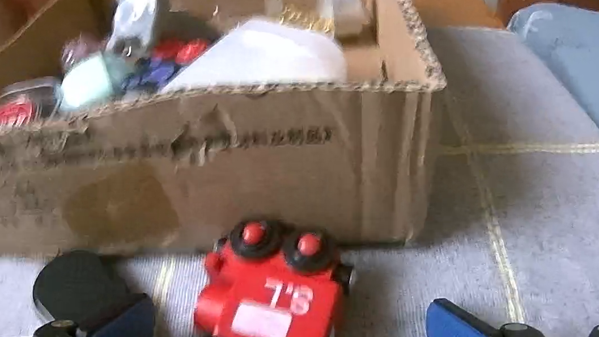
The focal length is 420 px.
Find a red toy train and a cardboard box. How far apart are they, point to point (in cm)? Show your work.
Red toy train: at (270, 299), depth ≈ 13.3 cm
Cardboard box: at (166, 169), depth ≈ 14.2 cm
Offset in the image plane ≈ 5.6 cm
Depth offset = 14.2 - 13.3 = 0.9 cm
Distance = √(offset in the image plane² + depth offset²) = √(5.6² + 0.9²) = 5.7 cm
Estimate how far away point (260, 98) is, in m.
0.122
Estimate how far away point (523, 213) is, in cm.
18.1
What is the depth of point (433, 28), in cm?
31.9
